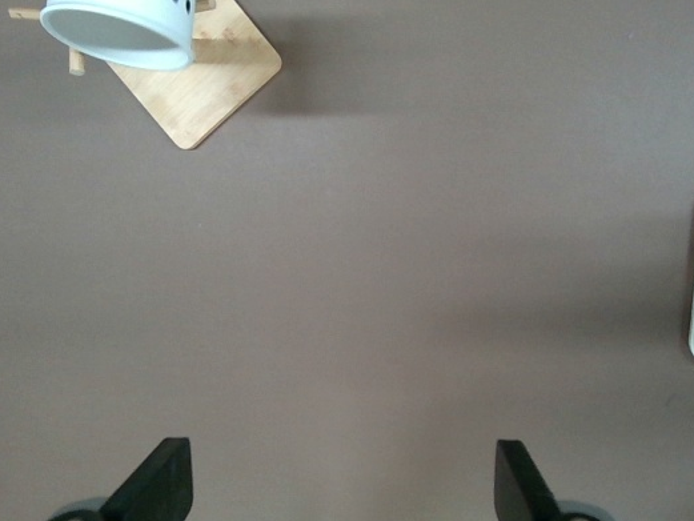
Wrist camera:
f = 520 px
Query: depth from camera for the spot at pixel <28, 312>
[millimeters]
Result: The camera is 691 millimeters from the spot at pixel <28, 312>.
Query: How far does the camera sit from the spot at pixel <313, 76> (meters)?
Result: It's about 0.606 meters away.
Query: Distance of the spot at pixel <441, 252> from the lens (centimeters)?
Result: It's about 62.1 centimeters away.
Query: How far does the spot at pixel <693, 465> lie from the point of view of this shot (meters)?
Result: Depth: 0.627 meters.
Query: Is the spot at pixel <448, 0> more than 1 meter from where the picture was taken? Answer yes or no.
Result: No.
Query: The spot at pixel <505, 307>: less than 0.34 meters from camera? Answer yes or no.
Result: No.
